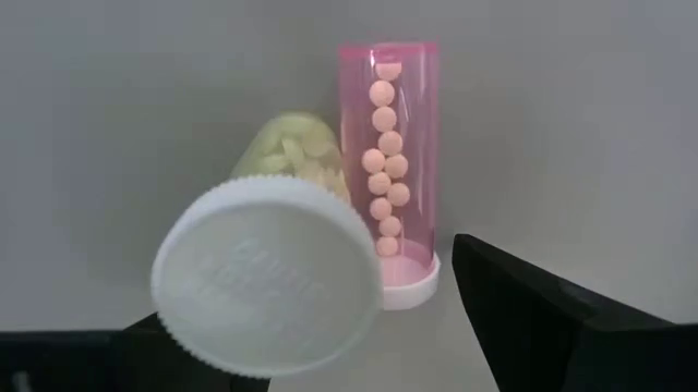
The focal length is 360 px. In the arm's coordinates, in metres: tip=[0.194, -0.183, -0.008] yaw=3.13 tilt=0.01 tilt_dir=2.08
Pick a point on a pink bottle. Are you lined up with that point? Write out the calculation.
Pink bottle: at (388, 71)
Where the gripper would land: (381, 256)
Gap right in the picture ≈ -0.001 m
Gap up in the picture ≈ 0.054 m
Picture right, in the arm's axes = (cos(yaw), sin(yaw)) = (cos(3.13), sin(3.13)) = (-1.000, 0.012)
Picture up, in the arm's axes = (-sin(yaw), cos(yaw)) = (-0.012, -1.000)
Move = gap right · picture right + gap up · picture up = -0.001 · (-1.000, 0.012) + 0.054 · (-0.012, -1.000) = (0.000, -0.054) m
Target = tip + move = (0.194, -0.183) + (0.000, -0.054) = (0.194, -0.237) m
Length of the move = √(0.000² + (-0.054)²) = 0.054 m
Lined up (within 0.02 m)? 0.054 ≥ 0.02, so no
